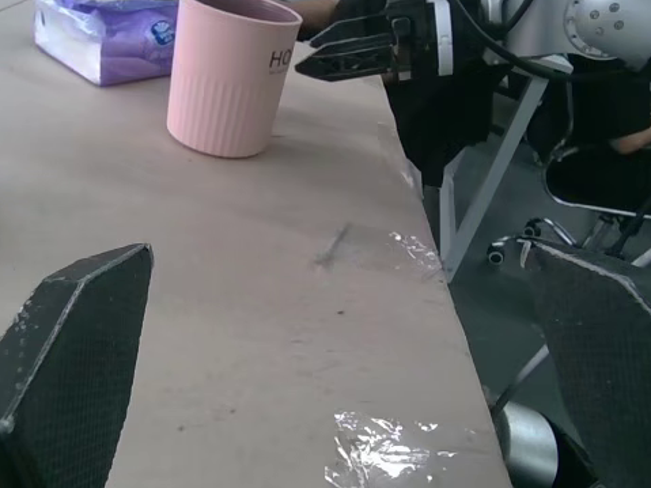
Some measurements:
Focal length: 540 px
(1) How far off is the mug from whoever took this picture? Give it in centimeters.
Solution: 32.3 centimeters
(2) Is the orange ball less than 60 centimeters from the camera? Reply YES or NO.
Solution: I don't see the orange ball anywhere in the frame.
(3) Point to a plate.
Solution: No plate in view, so I can't say.
